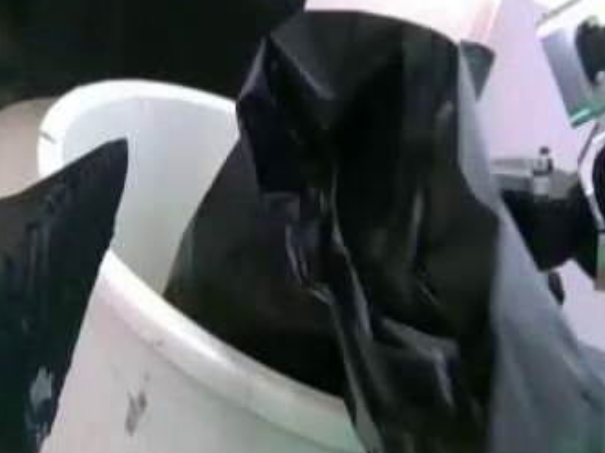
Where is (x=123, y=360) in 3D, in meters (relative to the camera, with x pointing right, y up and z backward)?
(-0.065, -0.037, -0.222)

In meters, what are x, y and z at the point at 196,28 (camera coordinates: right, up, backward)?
(-0.086, 0.122, -0.480)

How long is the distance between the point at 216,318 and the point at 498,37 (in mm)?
757

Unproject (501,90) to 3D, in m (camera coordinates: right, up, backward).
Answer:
(0.297, 0.151, -0.861)

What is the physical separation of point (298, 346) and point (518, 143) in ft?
2.350

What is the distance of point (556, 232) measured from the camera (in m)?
0.277

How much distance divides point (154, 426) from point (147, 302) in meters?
0.038

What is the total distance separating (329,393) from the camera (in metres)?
0.214

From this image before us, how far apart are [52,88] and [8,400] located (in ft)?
1.279

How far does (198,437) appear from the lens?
0.715ft

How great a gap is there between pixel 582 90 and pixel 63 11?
0.333 m

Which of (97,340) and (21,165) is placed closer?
(97,340)

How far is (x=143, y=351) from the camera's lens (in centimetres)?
21.5

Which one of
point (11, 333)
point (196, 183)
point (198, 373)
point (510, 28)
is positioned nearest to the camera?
point (11, 333)

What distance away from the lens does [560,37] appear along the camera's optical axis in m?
0.270

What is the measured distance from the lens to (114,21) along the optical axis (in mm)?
452

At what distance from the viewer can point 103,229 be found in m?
0.114

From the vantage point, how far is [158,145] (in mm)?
382

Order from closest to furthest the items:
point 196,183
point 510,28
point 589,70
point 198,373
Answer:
1. point 198,373
2. point 589,70
3. point 196,183
4. point 510,28

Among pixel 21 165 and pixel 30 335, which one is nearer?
pixel 30 335

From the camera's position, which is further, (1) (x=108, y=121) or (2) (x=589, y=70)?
(1) (x=108, y=121)

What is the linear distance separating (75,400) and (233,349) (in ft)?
0.257

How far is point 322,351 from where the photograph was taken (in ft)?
0.696
